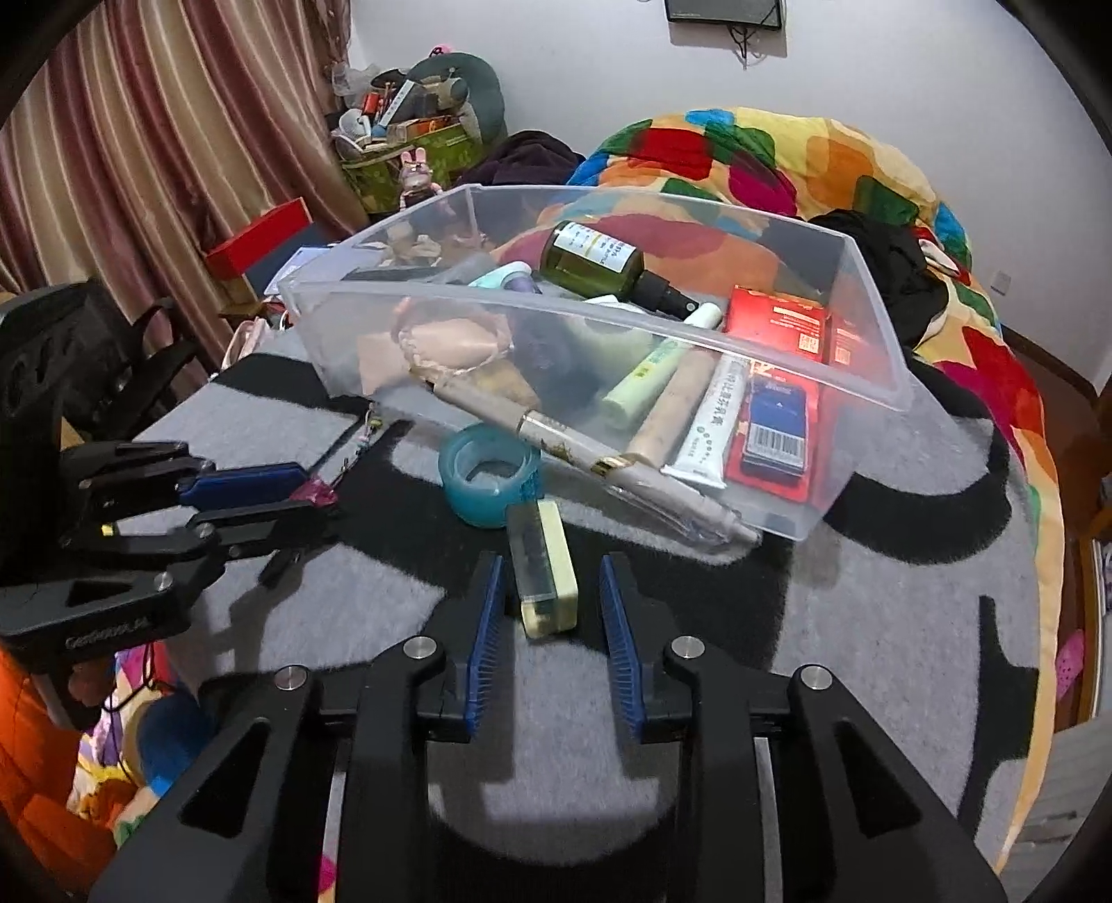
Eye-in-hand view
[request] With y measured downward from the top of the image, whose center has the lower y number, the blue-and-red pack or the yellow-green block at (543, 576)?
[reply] The blue-and-red pack
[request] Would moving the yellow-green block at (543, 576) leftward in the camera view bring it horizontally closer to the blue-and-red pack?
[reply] No
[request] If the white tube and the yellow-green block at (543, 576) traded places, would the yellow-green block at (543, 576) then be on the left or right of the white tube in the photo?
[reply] Right
